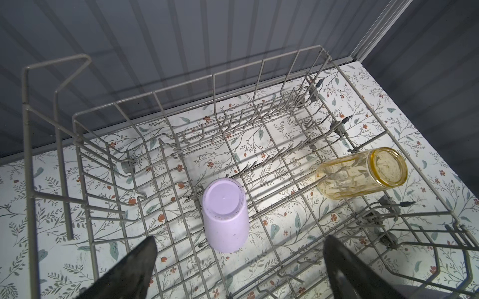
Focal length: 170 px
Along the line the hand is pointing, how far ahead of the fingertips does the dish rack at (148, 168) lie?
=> Close to 0.272 m.
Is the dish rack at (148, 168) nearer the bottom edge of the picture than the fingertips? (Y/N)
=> N.
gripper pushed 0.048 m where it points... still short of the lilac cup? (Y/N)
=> Y.
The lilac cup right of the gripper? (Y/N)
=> N.
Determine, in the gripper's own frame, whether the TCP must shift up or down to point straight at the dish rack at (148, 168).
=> It's down in the gripper's frame.
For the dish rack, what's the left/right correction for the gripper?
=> Close to 0.214 m left.
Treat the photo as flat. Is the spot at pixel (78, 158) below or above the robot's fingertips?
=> In the photo, the spot at pixel (78, 158) is above the robot's fingertips.
